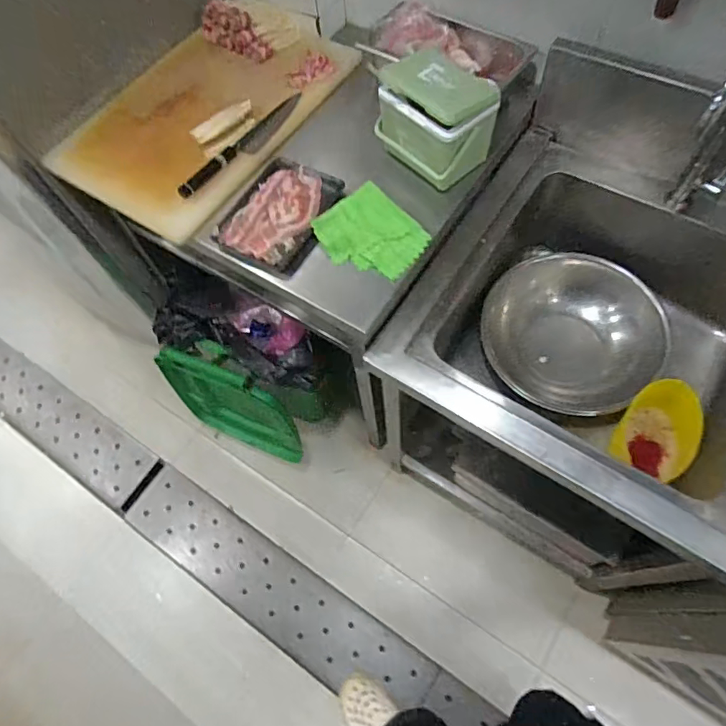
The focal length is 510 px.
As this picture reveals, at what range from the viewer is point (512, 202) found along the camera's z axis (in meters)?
1.034

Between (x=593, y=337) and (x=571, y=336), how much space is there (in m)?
0.044

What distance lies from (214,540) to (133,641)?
0.319m

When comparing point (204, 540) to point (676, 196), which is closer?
point (676, 196)

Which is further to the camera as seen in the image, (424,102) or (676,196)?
(676,196)

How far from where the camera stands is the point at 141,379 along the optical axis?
1646 millimetres

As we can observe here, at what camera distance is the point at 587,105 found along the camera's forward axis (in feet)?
3.240

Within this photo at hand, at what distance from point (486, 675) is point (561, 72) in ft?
4.617

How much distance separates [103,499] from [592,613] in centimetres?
139.2

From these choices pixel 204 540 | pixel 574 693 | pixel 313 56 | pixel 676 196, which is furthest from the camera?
pixel 204 540

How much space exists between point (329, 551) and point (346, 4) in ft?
4.609

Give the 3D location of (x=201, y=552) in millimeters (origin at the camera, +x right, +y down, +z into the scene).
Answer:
(-464, 544, 1457)

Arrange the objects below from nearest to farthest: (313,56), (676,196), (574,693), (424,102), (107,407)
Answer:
(424,102) < (676,196) < (313,56) < (574,693) < (107,407)

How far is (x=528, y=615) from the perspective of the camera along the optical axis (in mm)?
1329

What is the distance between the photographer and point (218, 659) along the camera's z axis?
1.335 m

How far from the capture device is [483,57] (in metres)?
1.007

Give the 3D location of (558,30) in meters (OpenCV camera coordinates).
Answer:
(0.357, -0.607, 0.928)

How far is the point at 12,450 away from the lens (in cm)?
164.0

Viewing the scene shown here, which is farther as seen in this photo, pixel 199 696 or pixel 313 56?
pixel 199 696

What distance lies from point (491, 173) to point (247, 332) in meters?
0.654

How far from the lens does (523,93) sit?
39.89 inches

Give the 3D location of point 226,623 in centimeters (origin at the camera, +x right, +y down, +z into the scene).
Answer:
(-36.8, 70.3, 137.0)

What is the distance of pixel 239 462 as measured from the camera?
1.533 m
